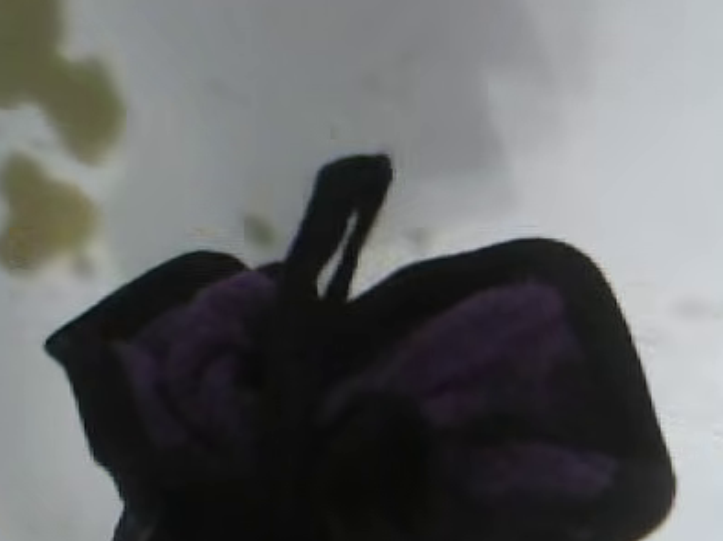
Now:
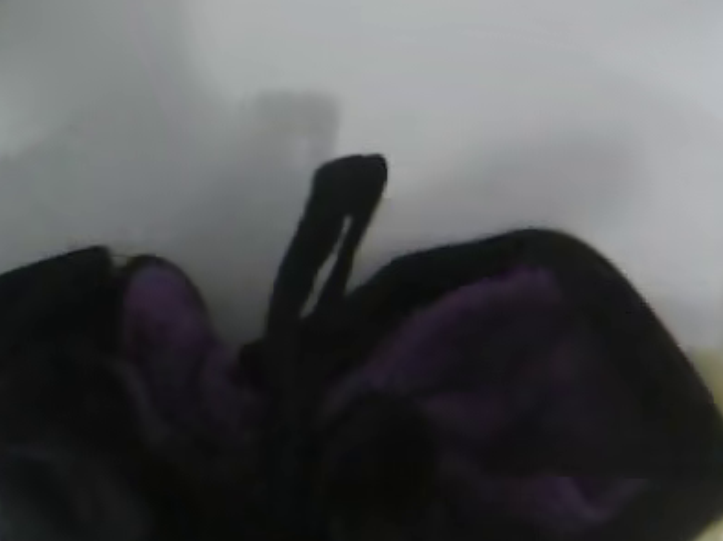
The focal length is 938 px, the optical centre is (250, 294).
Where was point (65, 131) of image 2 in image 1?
out of view
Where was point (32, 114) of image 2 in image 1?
out of view
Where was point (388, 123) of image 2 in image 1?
out of view
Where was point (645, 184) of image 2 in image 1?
out of view
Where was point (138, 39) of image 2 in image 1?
out of view
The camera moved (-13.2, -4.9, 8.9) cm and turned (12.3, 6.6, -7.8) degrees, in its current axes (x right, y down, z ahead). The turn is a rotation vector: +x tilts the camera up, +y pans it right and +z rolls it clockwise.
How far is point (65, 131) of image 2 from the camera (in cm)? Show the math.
Match in image 1: out of view, so can't triangulate
Estimated depth ≈ 14.5 cm
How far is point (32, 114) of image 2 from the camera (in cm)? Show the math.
Match in image 1: out of view, so can't triangulate
Estimated depth ≈ 14.6 cm
